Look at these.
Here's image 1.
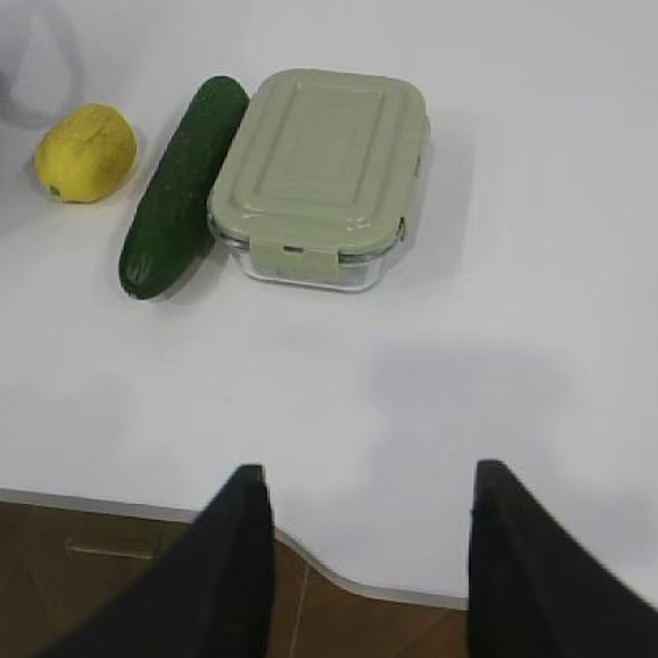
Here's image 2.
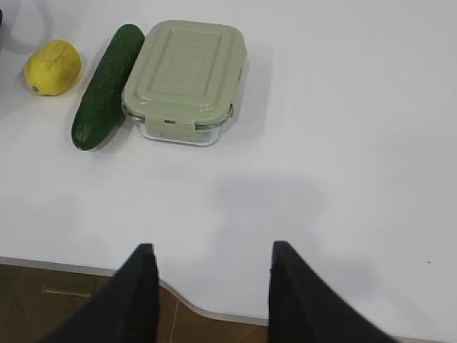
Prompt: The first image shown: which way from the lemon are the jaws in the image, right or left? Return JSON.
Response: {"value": "right"}

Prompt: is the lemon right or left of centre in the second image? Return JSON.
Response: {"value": "left"}

